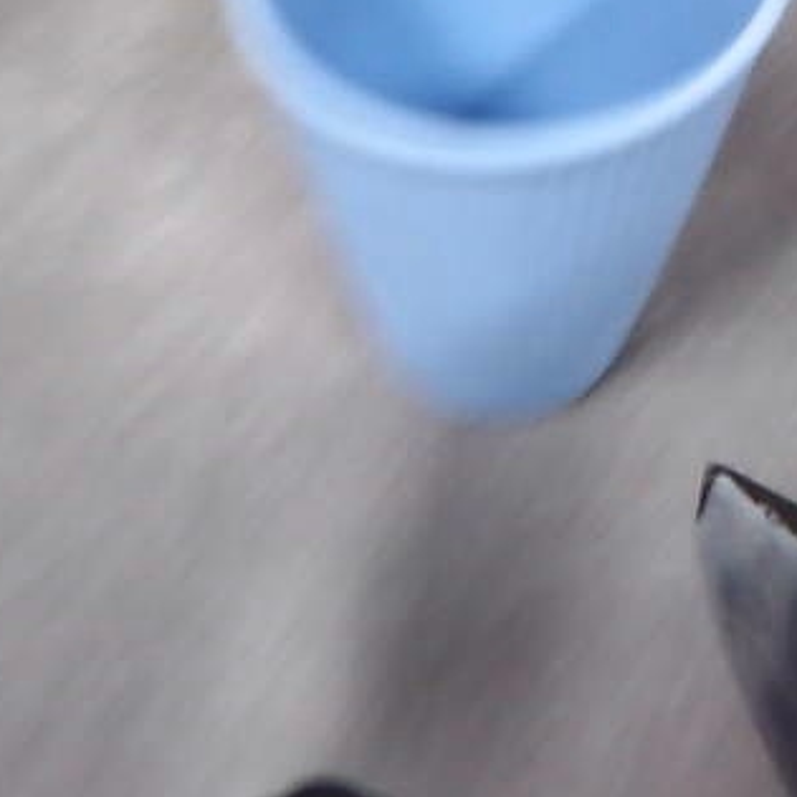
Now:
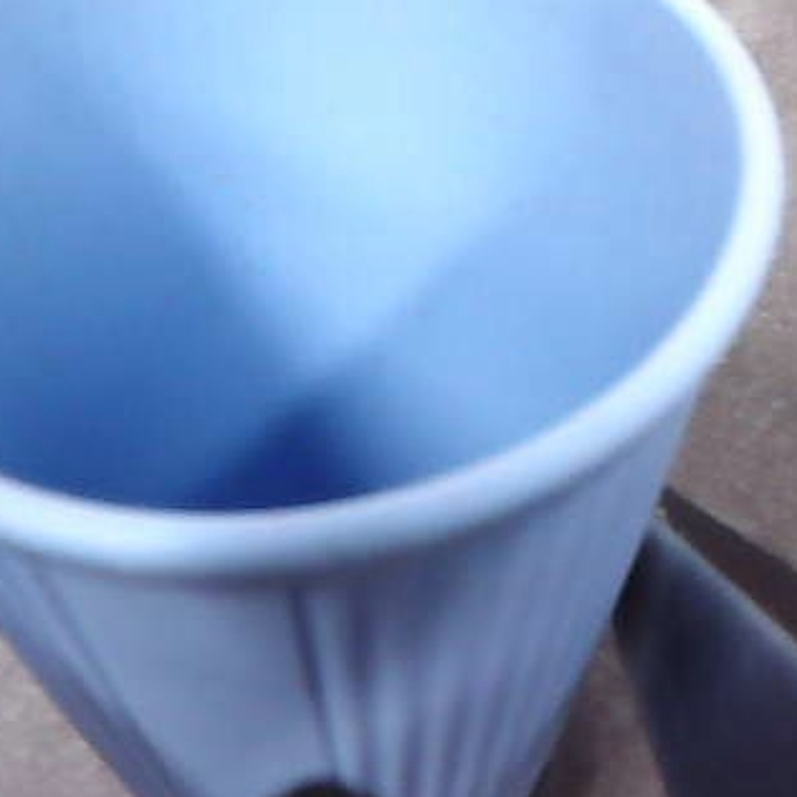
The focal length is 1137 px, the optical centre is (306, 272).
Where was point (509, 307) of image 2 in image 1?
[633, 27]
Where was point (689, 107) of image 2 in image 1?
out of view
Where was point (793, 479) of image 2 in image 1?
out of view
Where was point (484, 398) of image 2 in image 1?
[609, 87]
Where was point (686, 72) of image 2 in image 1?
out of view
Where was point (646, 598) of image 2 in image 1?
on the gripper
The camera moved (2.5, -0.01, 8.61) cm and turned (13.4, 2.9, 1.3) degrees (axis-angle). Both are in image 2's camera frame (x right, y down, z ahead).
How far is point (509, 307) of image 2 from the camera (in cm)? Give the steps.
In image 1: (633, 27)
Lens distortion: small
With the camera's turn undone = (633, 27) rotated by (-13.4, -2.9, -1.3) degrees = (562, 292)
Shift in x = 562 - 509 = 53 px
Pixels from centre = 562 - 306 = 256 px
Depth = (focal length * move right - pixels from centre * move ahead) / shift = (1137 * 2.5 - 256 * 8.61) / 53 = (2842.5 - 2204.16) / 53 = 638.34 / 53 = 12.0 cm
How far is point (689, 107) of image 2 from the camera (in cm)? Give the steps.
In image 1: out of view, so can't triangulate
Estimated depth: about 9.2 cm
